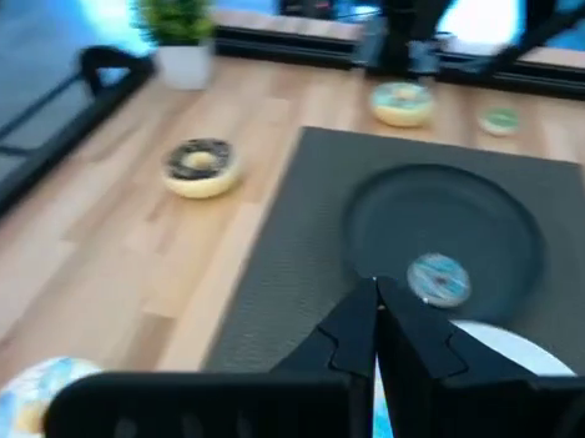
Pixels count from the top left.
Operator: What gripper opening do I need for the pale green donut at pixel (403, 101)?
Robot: 84 millimeters or so.
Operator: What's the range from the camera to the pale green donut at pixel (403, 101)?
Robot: The camera is 544 millimeters from the pale green donut at pixel (403, 101).
